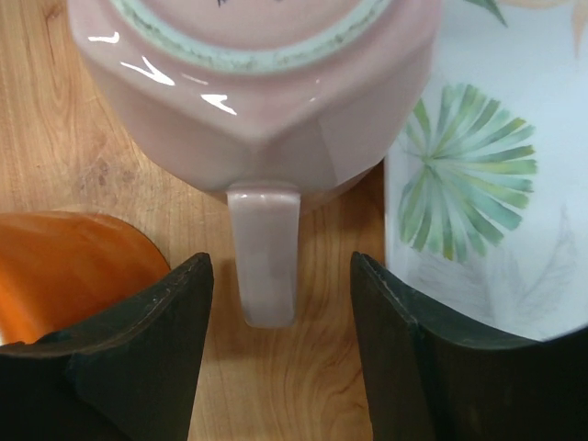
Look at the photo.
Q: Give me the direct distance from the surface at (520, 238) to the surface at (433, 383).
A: That's roughly 4.6 inches.
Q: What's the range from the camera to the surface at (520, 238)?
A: About 6.3 inches.
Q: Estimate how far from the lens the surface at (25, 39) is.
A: I'd estimate 6.5 inches.
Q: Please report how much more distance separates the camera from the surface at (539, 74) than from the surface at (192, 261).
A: The surface at (539, 74) sits 1.2 inches further back.
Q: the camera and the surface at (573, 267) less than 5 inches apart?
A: No.
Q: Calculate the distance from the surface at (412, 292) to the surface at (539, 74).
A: Estimated: 4.7 inches.
